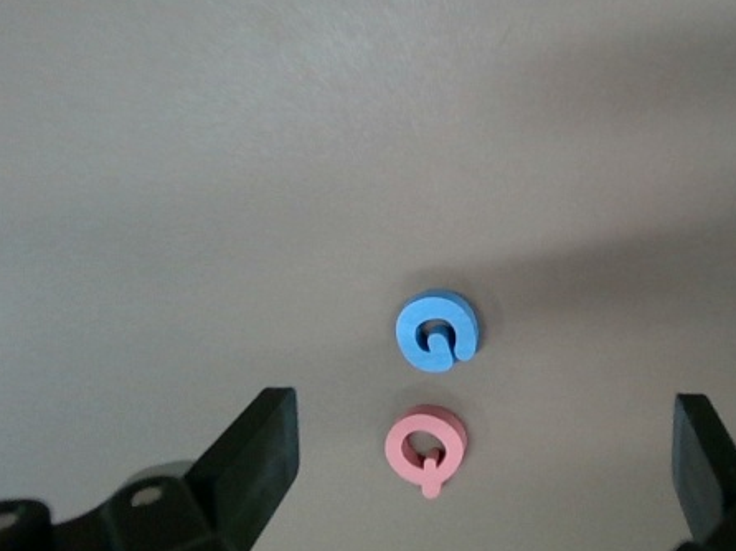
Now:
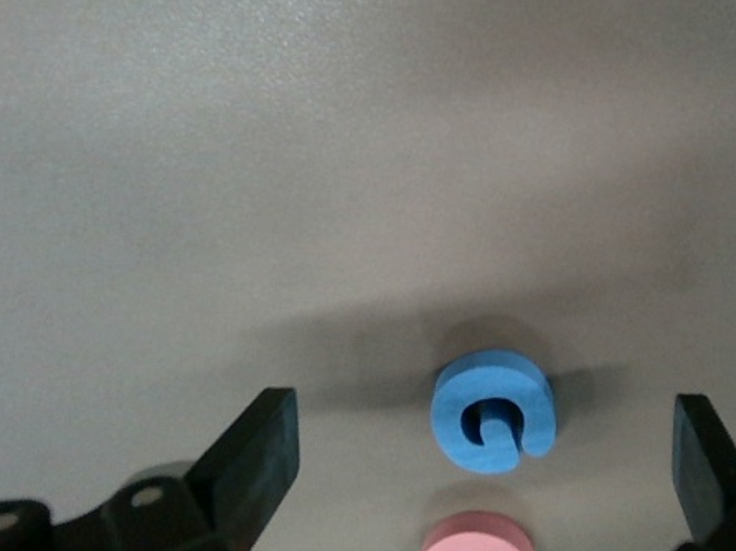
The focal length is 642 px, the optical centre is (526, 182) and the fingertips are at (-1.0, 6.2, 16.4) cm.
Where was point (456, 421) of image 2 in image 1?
[412, 333]
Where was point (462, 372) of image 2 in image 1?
[416, 300]
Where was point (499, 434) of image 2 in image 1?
[440, 344]
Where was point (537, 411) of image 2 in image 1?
[463, 329]
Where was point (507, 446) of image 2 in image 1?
[445, 353]
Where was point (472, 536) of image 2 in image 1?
[422, 417]
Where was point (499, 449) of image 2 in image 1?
[440, 355]
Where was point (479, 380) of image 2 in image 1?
[428, 306]
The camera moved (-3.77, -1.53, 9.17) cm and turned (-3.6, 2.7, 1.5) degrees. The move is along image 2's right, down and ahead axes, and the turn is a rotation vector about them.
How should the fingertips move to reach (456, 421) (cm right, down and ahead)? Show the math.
Same point in image 1: (412, 333)
Lens distortion: small
With the camera's turn undone = (412, 333) rotated by (3.6, -2.7, -1.5) degrees = (386, 295)
Parallax in y = 295 - 421 = -126 px
Pixels from centre = 295 - 182 = 113 px
Depth = (focal length · move down - pixels from centre · move ahead) / parallax = (642 · (-1.53) - 113 · 9.17) / (-126) = (-982.26 - 1036.21) / (-126) = -2018.47 / (-126) = 16.0 cm
Right of the camera = (x - centre x) · depth / focal length = (456 - 526) · 16.0 / 642 = -1.7 cm
Down from the camera = (y - centre y) · depth / focal length = (421 - 182) · 16.0 / 642 = 6.0 cm
Offset = (right, down, depth) - fingertips = (-1.7, 6.0, 16.0) - (-1.0, 6.2, 16.4) = (-0.7, -0.2, -0.4) cm
Is that point where the fingertips would close? yes
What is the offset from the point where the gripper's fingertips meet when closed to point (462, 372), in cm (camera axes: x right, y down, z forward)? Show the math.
Same point in image 1: (416, 300)
Lens distortion: small
With the camera's turn undone = (416, 300) rotated by (3.6, -2.7, -1.5) degrees = (388, 263)
Parallax in y = 263 - 372 = -109 px
Pixels from centre = 263 - 182 = 81 px
Depth = (focal length · move down - pixels from centre · move ahead) / parallax = (642 · (-1.53) - 81 · 9.17) / (-109) = (-982.26 - 742.77) / (-109) = -1725.03 / (-109) = 15.8 cm
Right of the camera = (x - centre x) · depth / focal length = (462 - 526) · 15.8 / 642 = -1.6 cm
Down from the camera = (y - centre y) · depth / focal length = (372 - 182) · 15.8 / 642 = 4.7 cm
Offset = (right, down, depth) - fingertips = (-1.6, 4.7, 15.8) - (-1.0, 6.2, 16.4) = (-0.6, -1.5, -0.6) cm
Is that point where the fingertips would close? maybe
